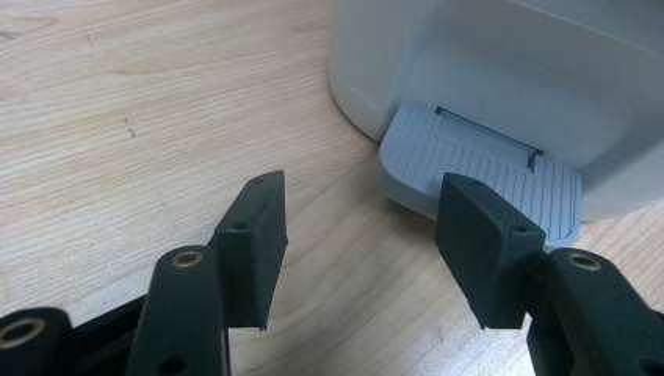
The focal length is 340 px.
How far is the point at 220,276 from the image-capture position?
6.5 centimetres

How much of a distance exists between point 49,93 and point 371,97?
0.455 ft

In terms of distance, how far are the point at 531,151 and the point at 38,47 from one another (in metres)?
0.220

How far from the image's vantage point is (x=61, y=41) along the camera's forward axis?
0.163 m

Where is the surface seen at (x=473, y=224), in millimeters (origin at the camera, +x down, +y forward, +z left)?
(9, 80, -33)

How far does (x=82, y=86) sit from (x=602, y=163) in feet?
0.680

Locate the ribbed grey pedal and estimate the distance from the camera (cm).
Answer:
[476,168], 11.5 cm

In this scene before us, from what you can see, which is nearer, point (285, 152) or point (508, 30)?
point (508, 30)

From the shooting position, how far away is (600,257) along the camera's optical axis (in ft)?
0.214

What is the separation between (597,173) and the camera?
0.114m

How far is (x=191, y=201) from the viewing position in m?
0.128

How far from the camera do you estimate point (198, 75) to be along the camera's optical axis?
0.531 ft

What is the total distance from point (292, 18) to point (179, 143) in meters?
0.104

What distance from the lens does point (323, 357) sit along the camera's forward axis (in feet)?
0.348

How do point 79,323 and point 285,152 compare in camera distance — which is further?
point 285,152

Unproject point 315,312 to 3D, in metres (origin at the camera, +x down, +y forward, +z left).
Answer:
(0.041, 0.113, 0.005)

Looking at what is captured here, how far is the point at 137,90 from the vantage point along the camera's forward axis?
153 millimetres

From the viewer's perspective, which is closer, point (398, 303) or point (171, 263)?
point (171, 263)
